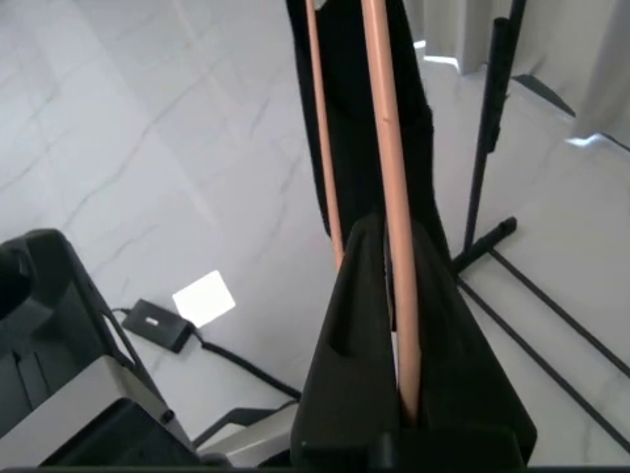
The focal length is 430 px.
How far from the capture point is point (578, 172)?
4.438ft

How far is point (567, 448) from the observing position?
948 mm

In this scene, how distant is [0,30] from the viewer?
2664 millimetres

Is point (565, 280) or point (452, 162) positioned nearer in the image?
point (565, 280)

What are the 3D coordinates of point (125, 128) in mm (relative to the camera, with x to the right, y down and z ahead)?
(-827, -475, 1924)

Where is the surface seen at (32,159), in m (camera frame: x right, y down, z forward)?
(-1.215, -0.332, 1.915)

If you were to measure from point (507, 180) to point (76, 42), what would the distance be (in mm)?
2379

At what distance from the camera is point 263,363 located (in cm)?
121.5

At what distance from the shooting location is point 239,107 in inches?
73.73

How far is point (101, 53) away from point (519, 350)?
242.6 centimetres

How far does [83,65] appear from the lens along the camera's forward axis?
7.504 feet

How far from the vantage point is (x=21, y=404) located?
413 mm

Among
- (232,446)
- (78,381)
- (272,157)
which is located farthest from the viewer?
(272,157)

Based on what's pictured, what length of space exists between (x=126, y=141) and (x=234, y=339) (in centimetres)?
108.4

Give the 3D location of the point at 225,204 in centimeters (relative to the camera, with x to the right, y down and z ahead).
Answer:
(-32.3, -11.7, 157.5)

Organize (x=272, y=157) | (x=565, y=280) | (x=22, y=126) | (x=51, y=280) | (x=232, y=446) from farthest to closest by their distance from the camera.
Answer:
(x=22, y=126) > (x=272, y=157) > (x=565, y=280) > (x=232, y=446) > (x=51, y=280)

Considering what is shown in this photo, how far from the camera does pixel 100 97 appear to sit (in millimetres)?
2088

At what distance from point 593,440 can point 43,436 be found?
1.098 meters

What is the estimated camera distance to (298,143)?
1.674 metres

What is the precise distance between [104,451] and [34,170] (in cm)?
184.8

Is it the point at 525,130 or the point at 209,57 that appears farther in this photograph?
the point at 209,57

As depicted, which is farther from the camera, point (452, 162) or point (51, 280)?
point (452, 162)

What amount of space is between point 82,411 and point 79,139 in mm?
1842
